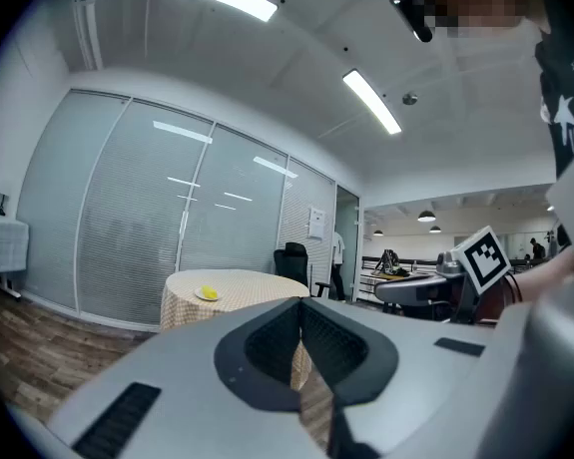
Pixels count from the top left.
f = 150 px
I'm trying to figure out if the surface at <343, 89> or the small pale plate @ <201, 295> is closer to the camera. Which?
The small pale plate @ <201, 295>, by the look of it.
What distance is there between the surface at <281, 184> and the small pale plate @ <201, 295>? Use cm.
~164.4cm
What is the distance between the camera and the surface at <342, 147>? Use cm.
Roughly 281.6cm from the viewpoint.
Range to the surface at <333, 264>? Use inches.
It's about 102.6in away.
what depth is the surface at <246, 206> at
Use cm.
Somewhere near 169.0cm.
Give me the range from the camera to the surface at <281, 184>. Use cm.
About 195.9cm.
